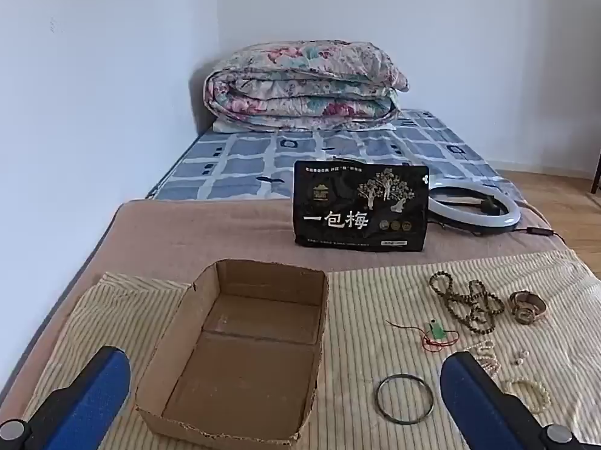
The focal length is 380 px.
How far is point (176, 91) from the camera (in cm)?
109.1
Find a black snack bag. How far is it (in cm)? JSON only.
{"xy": [349, 203], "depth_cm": 62.9}
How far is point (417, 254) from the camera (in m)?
0.634
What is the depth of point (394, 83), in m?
1.221
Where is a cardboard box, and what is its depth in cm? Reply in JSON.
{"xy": [231, 373], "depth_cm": 42.7}
